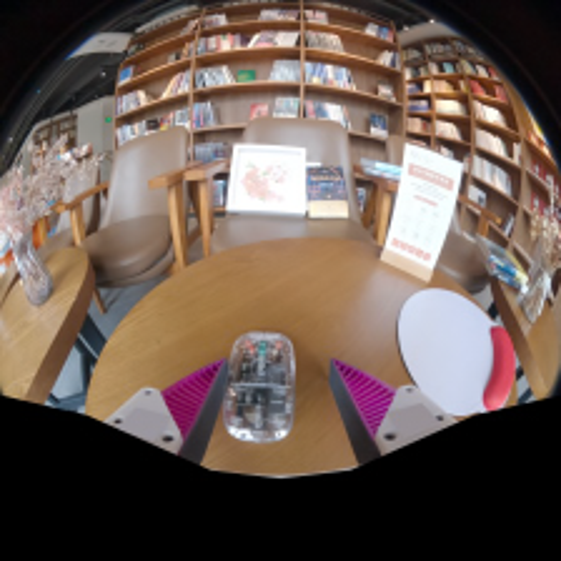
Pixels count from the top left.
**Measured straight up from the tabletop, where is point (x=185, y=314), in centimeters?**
0.0 centimetres

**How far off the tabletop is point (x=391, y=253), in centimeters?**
1.8 centimetres

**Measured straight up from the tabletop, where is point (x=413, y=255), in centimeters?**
3.0 centimetres

